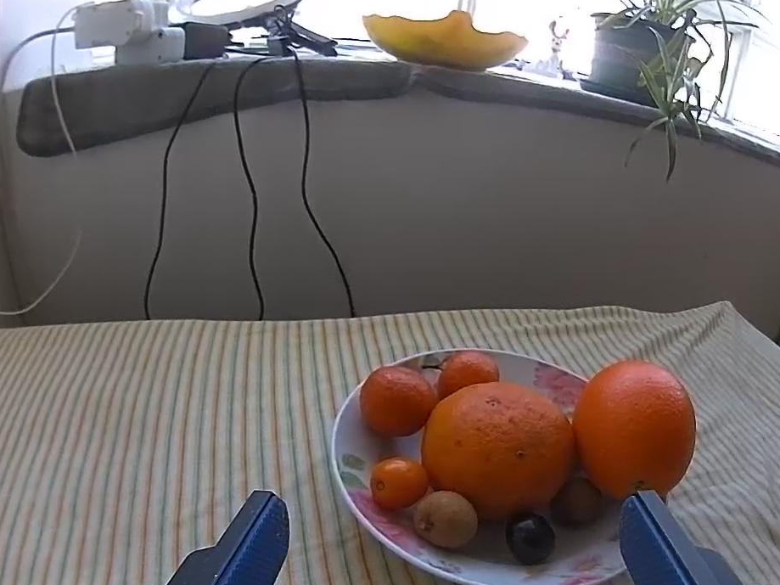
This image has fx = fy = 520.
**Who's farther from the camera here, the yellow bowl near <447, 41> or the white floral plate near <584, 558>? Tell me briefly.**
It's the yellow bowl.

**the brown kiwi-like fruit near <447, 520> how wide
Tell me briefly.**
Around 0.027 m, I'd say.

